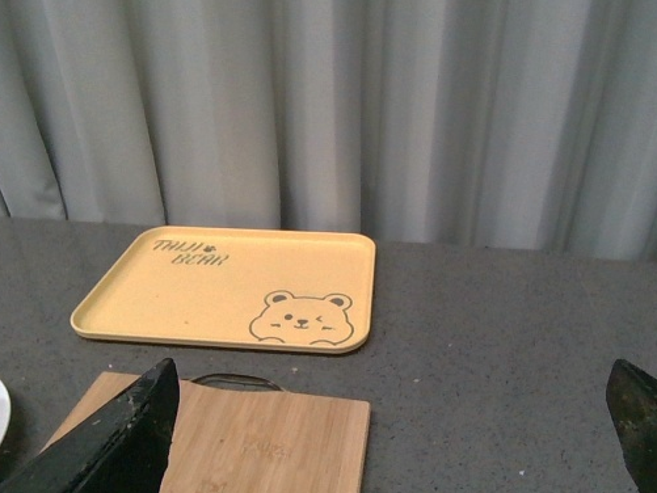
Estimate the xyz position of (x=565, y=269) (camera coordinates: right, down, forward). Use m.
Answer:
(0.296, 0.029, 0.643)

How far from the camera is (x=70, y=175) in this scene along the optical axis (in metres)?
0.739

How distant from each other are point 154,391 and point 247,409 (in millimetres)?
356

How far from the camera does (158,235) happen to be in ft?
2.392

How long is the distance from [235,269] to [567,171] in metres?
0.432

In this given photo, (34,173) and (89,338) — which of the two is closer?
(89,338)

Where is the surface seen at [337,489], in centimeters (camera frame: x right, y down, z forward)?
(0.6, 16.7, 35.4)

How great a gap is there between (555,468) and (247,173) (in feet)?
1.602

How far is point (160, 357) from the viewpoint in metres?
0.512

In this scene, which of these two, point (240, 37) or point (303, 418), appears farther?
point (240, 37)

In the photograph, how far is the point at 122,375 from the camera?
0.463 metres

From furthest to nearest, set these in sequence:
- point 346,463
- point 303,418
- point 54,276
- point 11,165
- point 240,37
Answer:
point 11,165 → point 54,276 → point 240,37 → point 303,418 → point 346,463

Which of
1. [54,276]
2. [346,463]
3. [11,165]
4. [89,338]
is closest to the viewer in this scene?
[346,463]

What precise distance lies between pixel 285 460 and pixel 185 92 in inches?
18.04

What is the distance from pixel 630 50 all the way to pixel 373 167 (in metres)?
0.329

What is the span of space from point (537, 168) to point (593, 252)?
16.0cm

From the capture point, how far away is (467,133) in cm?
66.7

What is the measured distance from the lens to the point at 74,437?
75 mm

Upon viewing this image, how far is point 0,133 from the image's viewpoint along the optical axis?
0.692 metres

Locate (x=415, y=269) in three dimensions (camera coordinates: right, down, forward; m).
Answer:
(0.108, 0.029, 0.647)

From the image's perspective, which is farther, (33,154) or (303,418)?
(33,154)

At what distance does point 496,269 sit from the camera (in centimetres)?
64.5

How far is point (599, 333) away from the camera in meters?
0.530
